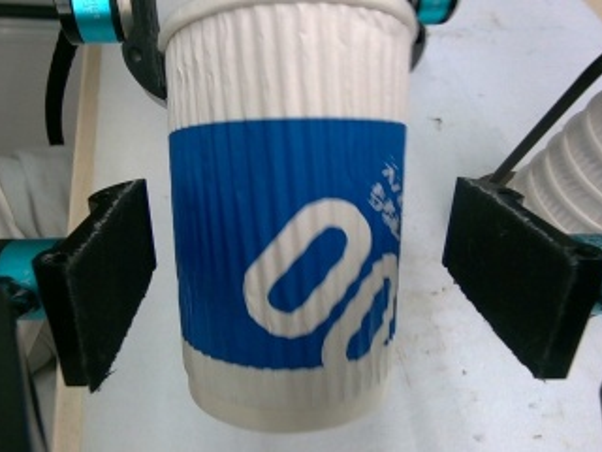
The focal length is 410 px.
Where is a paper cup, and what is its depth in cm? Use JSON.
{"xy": [288, 70], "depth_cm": 8.7}
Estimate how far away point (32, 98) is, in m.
1.10
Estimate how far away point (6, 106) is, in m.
1.08
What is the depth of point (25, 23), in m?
1.25
